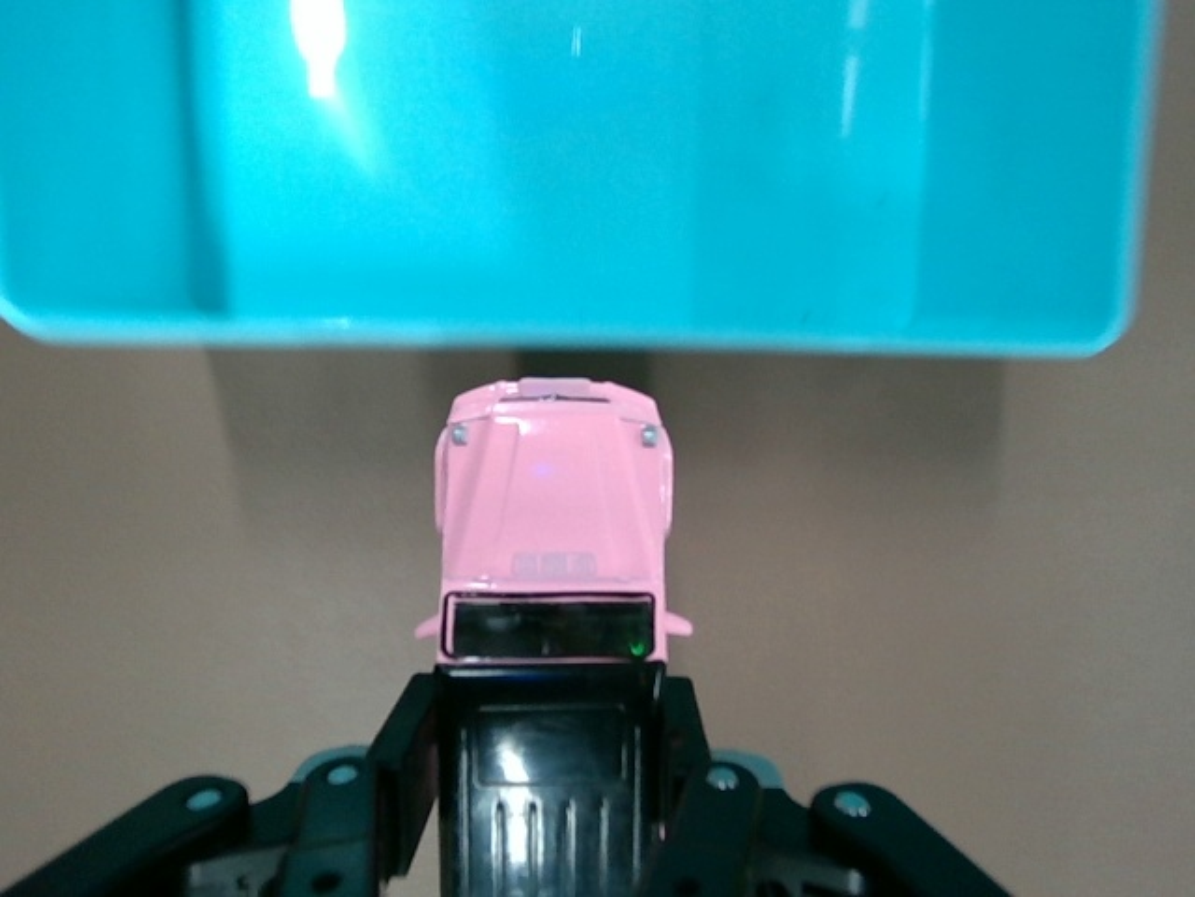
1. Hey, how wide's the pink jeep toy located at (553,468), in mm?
52 millimeters
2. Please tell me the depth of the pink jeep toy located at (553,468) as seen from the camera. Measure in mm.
160 millimeters
